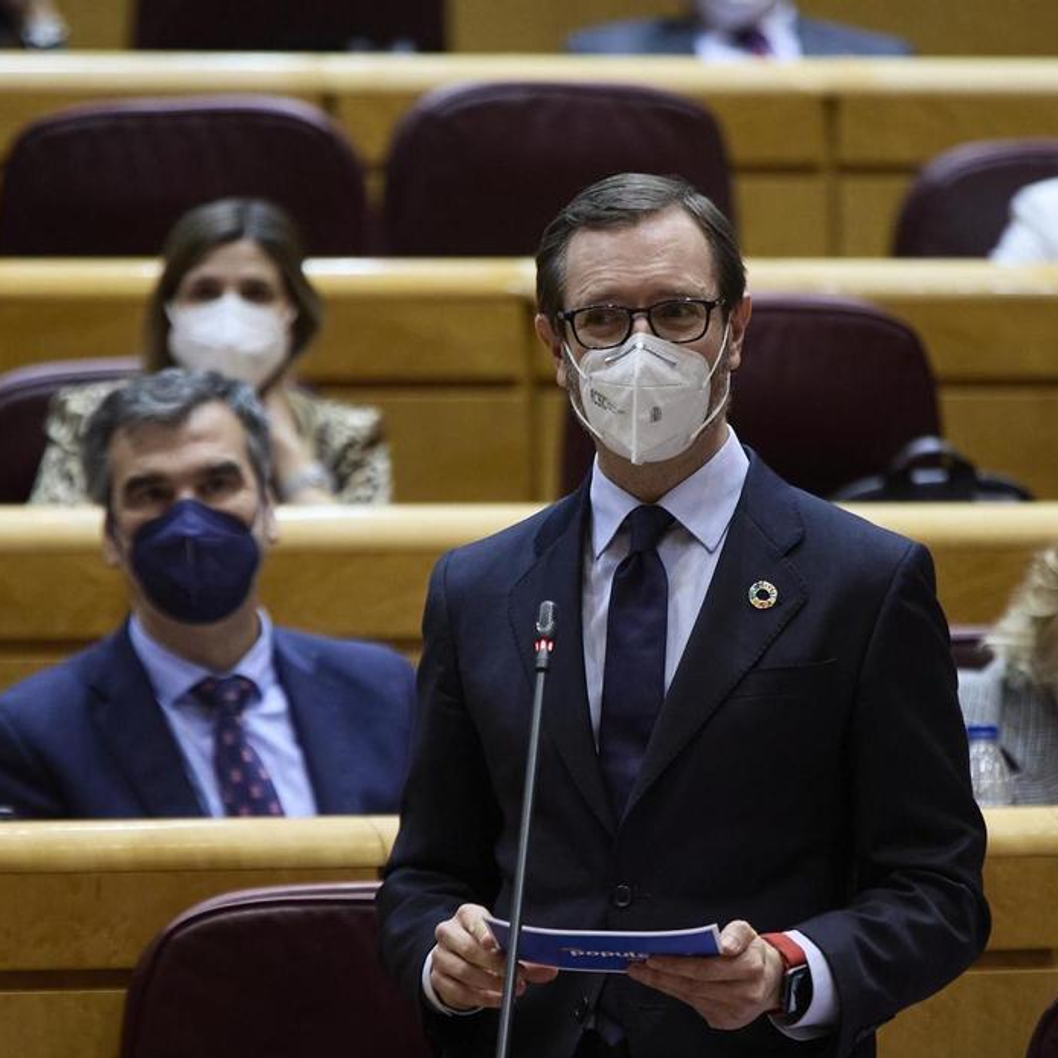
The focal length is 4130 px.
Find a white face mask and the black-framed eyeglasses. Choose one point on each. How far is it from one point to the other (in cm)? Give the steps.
White face mask: pixel (647, 395), depth ≈ 347.9 cm
Black-framed eyeglasses: pixel (622, 319), depth ≈ 351.9 cm
Difference across the image ≈ 7.0 cm
Depth difference = 351.9 − 347.9 = 4.0 cm
Total distance = √(difference across the image² + depth difference²) = √(7.0² + 4.0²) = 8.1 cm
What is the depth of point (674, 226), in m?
3.497
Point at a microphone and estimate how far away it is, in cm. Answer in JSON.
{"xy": [519, 904], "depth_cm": 324.4}
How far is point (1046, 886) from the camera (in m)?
4.414
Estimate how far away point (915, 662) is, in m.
3.496
